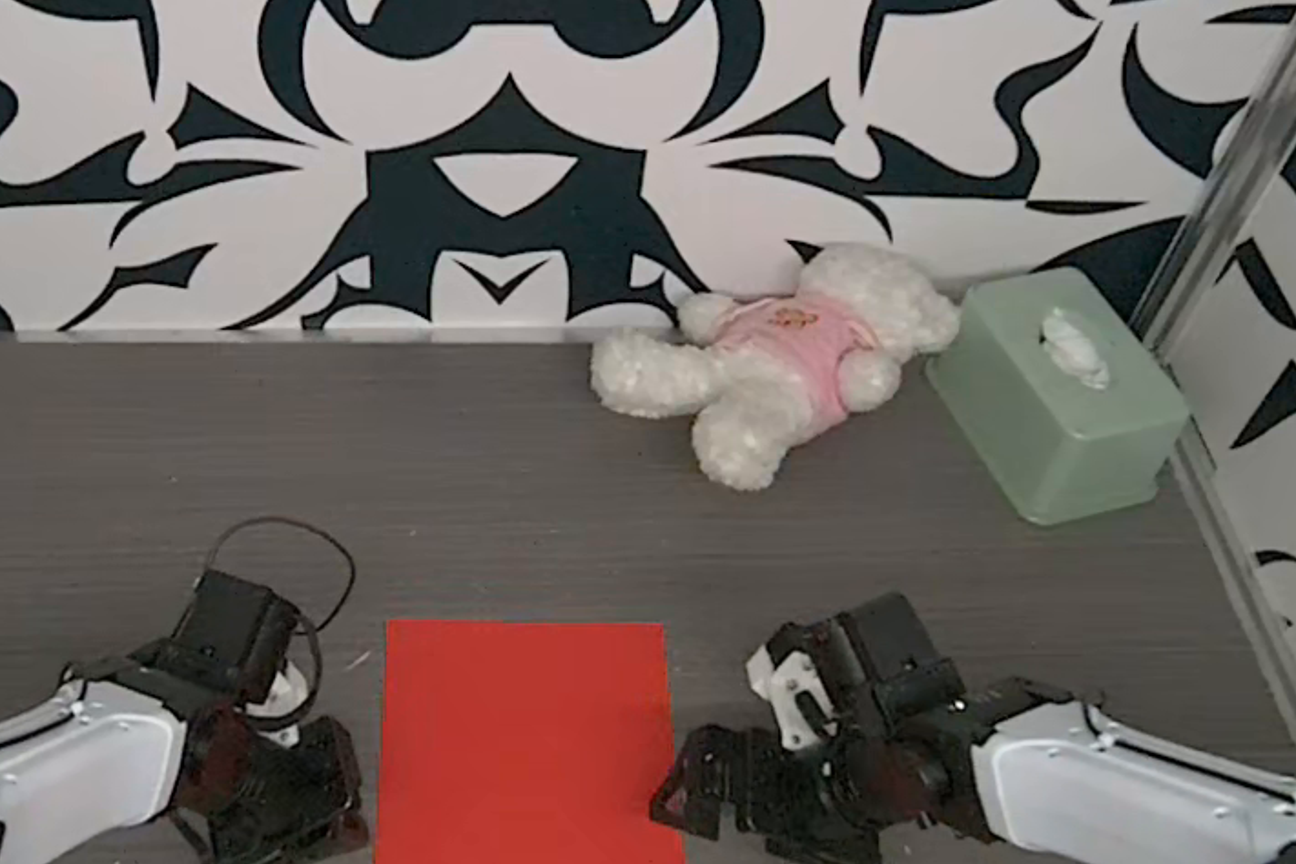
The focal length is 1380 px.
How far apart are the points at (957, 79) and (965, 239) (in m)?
0.16
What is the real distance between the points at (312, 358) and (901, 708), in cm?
66.6
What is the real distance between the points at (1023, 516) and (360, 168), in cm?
60.5
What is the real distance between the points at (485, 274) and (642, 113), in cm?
20.3
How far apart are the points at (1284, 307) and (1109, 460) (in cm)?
19.1
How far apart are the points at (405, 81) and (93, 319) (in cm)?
37.5
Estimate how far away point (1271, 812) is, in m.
0.53
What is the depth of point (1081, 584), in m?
1.08
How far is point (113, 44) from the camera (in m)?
1.04
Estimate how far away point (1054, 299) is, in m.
1.13
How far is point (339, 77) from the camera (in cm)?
106.8
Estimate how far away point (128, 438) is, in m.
1.21
